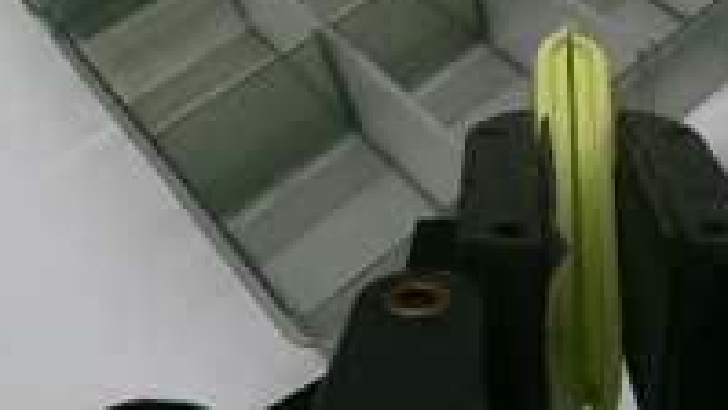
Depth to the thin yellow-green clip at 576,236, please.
It's 0.092 meters away.
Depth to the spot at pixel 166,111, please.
It's 0.248 meters away.
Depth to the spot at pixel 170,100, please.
It's 0.250 meters away.
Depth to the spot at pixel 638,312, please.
It's 0.084 meters away.
